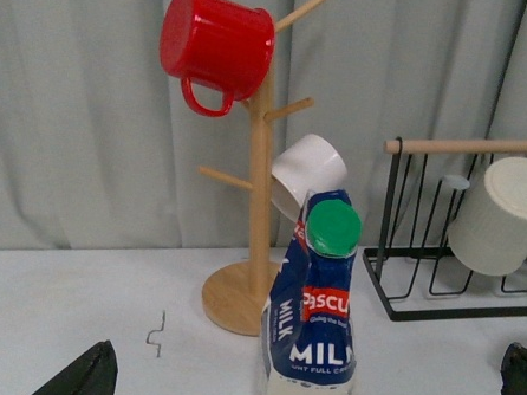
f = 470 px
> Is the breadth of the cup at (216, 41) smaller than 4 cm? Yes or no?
No.
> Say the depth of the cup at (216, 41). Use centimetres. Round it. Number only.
35
